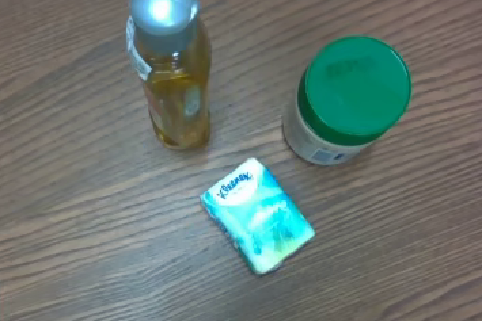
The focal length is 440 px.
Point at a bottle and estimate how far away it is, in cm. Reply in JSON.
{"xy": [166, 33], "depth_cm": 20.3}
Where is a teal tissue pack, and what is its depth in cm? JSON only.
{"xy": [247, 203], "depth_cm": 32.2}
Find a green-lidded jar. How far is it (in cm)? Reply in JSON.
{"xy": [350, 102], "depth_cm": 27.0}
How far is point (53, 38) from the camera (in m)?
0.374
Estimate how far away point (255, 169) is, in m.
0.326
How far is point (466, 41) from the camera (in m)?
0.356
